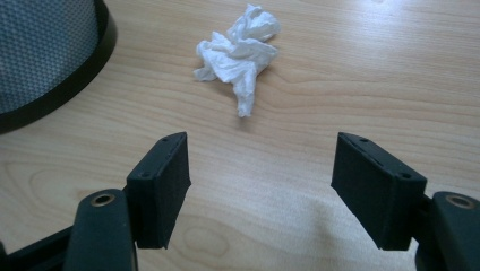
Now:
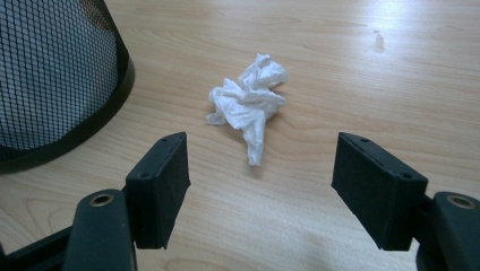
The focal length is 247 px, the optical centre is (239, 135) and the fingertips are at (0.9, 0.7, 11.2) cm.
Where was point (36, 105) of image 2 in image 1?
[7, 64]
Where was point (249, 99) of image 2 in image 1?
[239, 54]
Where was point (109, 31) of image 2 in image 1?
out of view
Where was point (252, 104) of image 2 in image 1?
[242, 58]
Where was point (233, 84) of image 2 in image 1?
[222, 37]
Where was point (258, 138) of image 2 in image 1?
[248, 88]
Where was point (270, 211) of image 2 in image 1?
[262, 163]
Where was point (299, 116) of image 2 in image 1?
[293, 70]
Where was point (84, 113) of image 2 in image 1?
[62, 74]
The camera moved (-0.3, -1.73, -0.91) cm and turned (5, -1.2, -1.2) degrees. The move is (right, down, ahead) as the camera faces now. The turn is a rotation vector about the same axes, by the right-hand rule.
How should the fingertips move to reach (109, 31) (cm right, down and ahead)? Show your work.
In image 1: out of view, so can't triangulate
Estimated depth ≈ 23.3 cm
Right of the camera ≈ -12.4 cm
Down from the camera ≈ -10.0 cm
Offset = (right, down, depth) − fingertips = (-12.4, -10.0, 23.3) − (0.9, 0.7, 11.2) = (-13.3, -10.7, 12.1) cm
Would the fingertips close on that exact spot? no
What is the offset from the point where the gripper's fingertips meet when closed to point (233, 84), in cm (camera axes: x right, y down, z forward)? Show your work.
In image 1: (222, 37)
Lens distortion: small
Corrected for the turn = (222, 37) rotated by (-5, 1.2, 1.2) degrees = (229, 61)
Parallax in y = 61 − 84 = -23 px
Pixels from centre = 61 − 135 = -74 px
Depth = (focal length × move down − pixels from centre × move ahead) / parallax = (247 × (-1.73) − (-74) × (-0.91)) / (-23) = (-427.31 − 67.34) / (-23) = -494.65 / (-23) = 21.5 cm
Right of the camera = (x − centre x) × depth / focal length = (233 − 239) × 21.5 / 247 = -0.5 cm
Down from the camera = (y − centre y) × depth / focal length = (84 − 135) × 21.5 / 247 = -4.4 cm
Offset = (right, down, depth) − fingertips = (-0.5, -4.4, 21.5) − (0.9, 0.7, 11.2) = (-1.4, -5.1, 10.3) cm
Would the fingertips close on that exact spot? no
